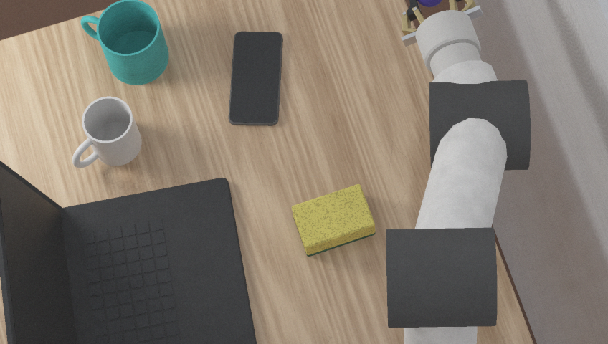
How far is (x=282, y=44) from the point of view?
235.6cm

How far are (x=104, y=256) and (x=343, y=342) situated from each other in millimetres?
346

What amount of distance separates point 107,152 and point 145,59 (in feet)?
0.466

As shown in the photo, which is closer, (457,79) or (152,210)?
(457,79)

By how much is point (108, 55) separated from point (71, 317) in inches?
14.57

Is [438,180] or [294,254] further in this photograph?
[294,254]

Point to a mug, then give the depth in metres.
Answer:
[109,133], 2.323 metres

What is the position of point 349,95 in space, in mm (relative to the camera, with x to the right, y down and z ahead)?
(64, -108, 2326)

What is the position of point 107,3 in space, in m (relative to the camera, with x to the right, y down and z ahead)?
(-0.408, -0.350, 3.414)

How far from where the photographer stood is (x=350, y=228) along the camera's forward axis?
2.208 meters

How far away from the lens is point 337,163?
228.7cm

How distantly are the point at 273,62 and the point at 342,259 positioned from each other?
1.021 ft

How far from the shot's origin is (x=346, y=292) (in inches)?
87.21

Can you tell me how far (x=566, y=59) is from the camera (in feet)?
7.093

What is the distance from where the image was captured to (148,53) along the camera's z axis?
7.484 ft

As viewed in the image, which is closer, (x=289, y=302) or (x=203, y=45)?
(x=289, y=302)

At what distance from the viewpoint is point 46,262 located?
2.160m

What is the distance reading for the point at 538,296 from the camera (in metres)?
2.907
